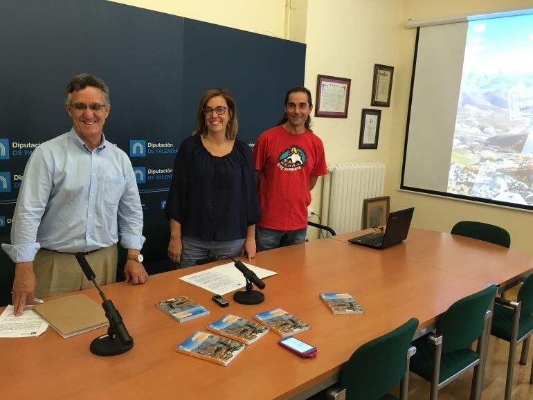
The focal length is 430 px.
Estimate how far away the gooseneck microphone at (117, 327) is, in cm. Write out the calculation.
Edges: (83, 253), (99, 356)
Actual size across the view ≈ 33.3 cm
Size in the image = √((99 - 83)² + (356 - 253)²) = 104 px
Distance = focal length · actual size / size in the image = 430 · 33.3 / 104 = 137.7 cm
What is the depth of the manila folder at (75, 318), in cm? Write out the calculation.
Edges: (45, 321), (101, 304)
Actual size across the view ≈ 21.5 cm
Size in the image = √((101 - 45)² + (321 - 304)²) = 59 px
Distance = focal length · actual size / size in the image = 430 · 21.5 / 59 = 156.7 cm
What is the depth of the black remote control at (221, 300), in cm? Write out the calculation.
Edges: (213, 295), (227, 307)
Actual size across the view ≈ 7.7 cm
Size in the image = √((227 - 213)² + (307 - 295)²) = 18 px
Distance = focal length · actual size / size in the image = 430 · 7.7 / 18 = 183.9 cm
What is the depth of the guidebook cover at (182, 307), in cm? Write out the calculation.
Edges: (156, 305), (209, 313)
Actual size across the view ≈ 21.1 cm
Size in the image = √((209 - 156)² + (313 - 305)²) = 54 px
Distance = focal length · actual size / size in the image = 430 · 21.1 / 54 = 168.0 cm
